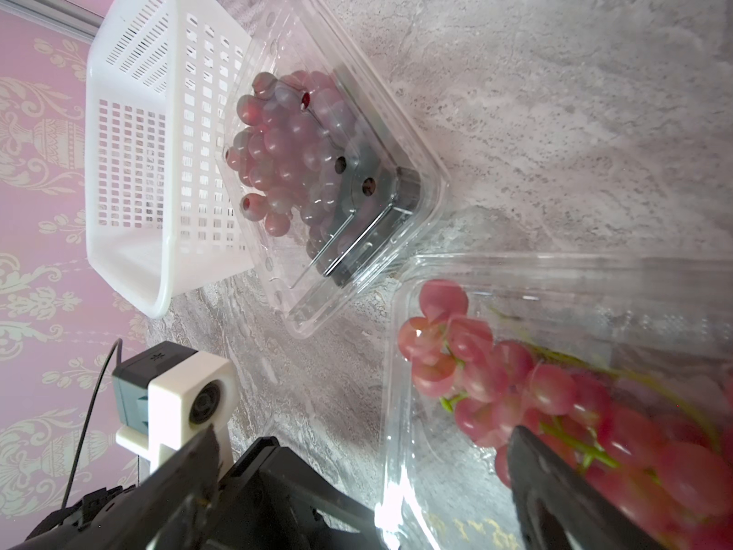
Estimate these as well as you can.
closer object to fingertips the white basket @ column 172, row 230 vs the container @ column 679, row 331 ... the container
